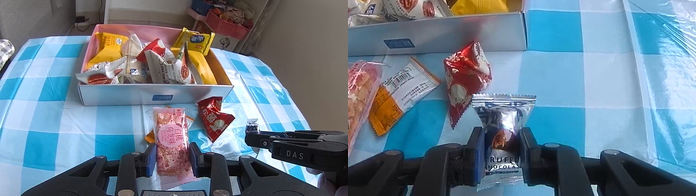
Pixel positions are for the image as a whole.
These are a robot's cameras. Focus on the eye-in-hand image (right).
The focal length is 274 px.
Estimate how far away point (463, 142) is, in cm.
20.5
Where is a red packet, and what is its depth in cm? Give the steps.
Position in the image: (467, 80)
Endpoints: (446, 86), (491, 81)
Size in pixels = sqrt((491 - 446)^2 + (86 - 81)^2) = 45 px
Actual size: about 3.5 cm
Depth = focal length * actual size / size in pixels = 274 * 3.5 / 45 = 21.3 cm
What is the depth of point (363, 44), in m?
0.267
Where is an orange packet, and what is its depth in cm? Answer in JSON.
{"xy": [401, 94], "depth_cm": 23.4}
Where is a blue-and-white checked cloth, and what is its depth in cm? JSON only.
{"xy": [632, 41], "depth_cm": 23.8}
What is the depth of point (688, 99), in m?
0.194
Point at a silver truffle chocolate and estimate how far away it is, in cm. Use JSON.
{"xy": [503, 133], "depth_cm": 13.7}
